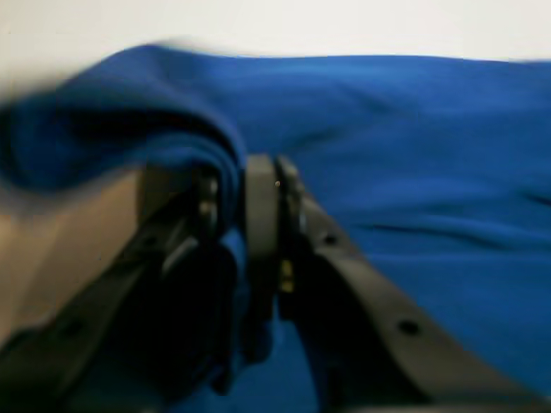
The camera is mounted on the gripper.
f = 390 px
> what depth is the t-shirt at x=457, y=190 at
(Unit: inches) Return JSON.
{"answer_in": 7.8}
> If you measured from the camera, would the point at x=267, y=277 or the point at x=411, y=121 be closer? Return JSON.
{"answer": "point at x=267, y=277"}
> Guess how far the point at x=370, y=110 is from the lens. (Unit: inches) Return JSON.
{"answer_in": 7.6}
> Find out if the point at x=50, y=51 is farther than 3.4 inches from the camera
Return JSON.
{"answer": true}
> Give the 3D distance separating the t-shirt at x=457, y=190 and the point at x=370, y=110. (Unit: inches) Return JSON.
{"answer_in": 2.3}
